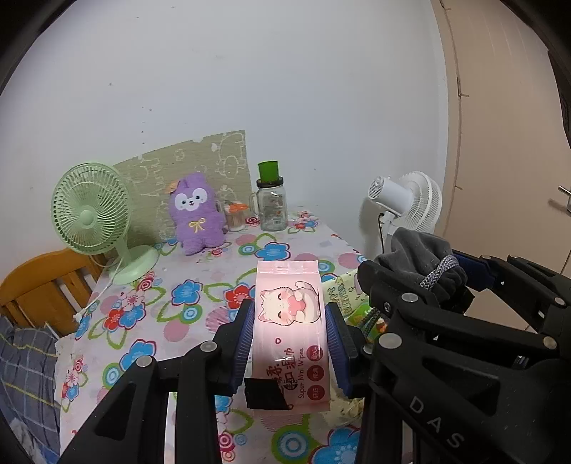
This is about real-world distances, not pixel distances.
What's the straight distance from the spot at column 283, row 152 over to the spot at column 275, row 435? 696 millimeters.
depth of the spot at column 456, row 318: 53 millimeters.
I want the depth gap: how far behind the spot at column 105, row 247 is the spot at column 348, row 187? 423 millimeters.
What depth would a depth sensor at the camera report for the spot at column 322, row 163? 715 millimeters.
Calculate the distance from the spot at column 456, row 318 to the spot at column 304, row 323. 76 millimeters.
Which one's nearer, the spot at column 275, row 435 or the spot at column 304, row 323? The spot at column 304, row 323.
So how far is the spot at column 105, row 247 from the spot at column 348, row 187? 811 millimeters.
